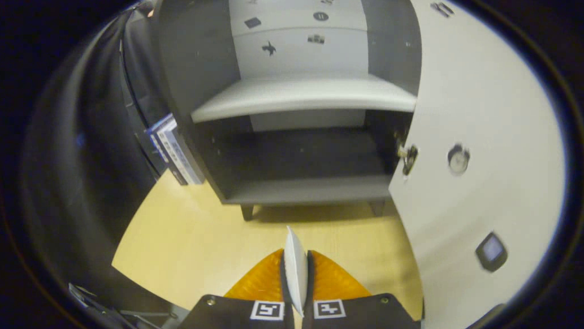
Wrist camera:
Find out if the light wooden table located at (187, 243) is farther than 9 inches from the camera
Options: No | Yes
Yes

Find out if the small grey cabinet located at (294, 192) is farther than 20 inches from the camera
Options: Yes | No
No

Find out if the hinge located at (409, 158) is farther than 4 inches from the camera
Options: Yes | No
Yes

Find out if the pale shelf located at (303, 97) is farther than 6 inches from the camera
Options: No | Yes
Yes

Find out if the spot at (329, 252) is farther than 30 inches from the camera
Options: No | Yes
No

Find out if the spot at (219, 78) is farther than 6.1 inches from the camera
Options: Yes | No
Yes

